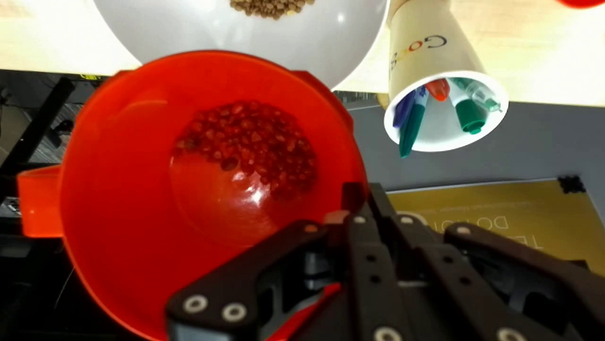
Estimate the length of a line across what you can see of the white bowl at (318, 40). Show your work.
Actual span ≈ 16.5 cm
Edges: (123, 44), (372, 44)
Span in pixels = 372 − 123 = 249 px
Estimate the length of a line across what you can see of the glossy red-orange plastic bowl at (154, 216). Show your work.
Actual span ≈ 13.9 cm
Edges: (71, 259), (313, 77)
Span in pixels = √((313 − 71)² + (259 − 77)²) = 303 px
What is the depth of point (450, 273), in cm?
9.2
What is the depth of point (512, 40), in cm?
36.2
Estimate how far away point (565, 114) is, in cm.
91.6
